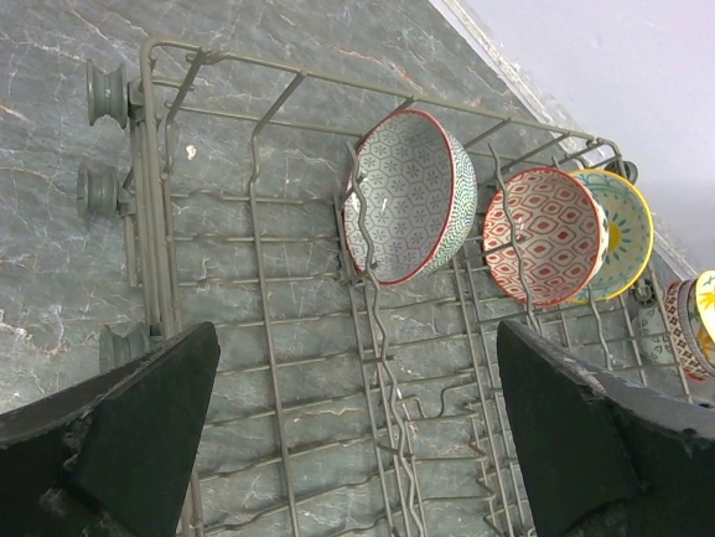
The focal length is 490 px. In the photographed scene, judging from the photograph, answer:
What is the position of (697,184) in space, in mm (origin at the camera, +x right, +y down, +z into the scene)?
(409, -101, 573)

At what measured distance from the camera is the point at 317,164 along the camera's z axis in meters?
0.380

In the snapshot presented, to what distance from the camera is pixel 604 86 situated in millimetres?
524

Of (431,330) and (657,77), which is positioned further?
(657,77)

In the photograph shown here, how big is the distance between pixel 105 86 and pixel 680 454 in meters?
0.241

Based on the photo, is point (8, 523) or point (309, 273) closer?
point (8, 523)

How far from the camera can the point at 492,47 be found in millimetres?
536

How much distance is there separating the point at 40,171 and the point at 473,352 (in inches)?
13.51

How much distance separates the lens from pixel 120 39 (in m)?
0.317

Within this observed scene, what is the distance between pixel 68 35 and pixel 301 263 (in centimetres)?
20.5

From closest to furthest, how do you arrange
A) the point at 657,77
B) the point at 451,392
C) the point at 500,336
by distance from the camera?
the point at 500,336, the point at 451,392, the point at 657,77

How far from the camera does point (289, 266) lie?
34.5 cm

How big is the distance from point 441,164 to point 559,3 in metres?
0.292

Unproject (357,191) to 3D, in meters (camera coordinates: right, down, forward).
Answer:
(0.000, -0.057, 0.360)

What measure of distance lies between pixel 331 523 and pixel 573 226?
31.5 centimetres

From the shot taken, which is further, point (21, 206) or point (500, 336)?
point (21, 206)

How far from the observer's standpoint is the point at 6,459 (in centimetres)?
6.7

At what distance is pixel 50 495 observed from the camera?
7.5 cm

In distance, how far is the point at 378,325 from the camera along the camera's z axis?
1.220 feet

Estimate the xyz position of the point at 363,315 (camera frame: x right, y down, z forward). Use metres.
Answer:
(0.005, 0.036, 0.370)

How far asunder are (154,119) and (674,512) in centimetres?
22.8

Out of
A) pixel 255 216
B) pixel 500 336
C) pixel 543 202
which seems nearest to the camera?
pixel 500 336

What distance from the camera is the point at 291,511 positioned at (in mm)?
300
